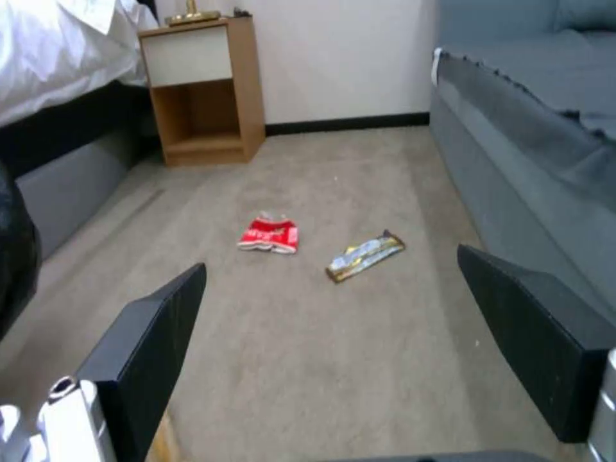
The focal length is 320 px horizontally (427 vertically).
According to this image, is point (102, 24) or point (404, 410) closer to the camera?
point (404, 410)

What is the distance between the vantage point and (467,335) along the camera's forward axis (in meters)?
0.570

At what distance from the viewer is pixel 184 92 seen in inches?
61.79

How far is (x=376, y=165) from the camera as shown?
1214mm

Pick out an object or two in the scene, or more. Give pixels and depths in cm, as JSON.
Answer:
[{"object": "red wrapper", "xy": [269, 234], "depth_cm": 86.8}]

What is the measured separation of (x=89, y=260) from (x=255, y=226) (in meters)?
0.489

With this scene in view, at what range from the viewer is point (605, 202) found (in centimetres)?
32.6

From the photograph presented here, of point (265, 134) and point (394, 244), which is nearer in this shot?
point (394, 244)

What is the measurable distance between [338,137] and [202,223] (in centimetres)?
77.5

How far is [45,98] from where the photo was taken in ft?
2.984

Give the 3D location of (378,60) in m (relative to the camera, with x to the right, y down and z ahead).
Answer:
(0.330, -0.583, 1.466)

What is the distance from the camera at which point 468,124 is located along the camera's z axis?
773mm

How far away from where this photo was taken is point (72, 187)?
1.048 meters

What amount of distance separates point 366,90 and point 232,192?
0.774m

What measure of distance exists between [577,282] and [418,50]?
124.8 centimetres

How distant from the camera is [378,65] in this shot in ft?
4.833

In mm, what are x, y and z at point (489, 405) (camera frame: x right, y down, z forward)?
(272, 198, 469)

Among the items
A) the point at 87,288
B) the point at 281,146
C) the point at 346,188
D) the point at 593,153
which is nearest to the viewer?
the point at 593,153
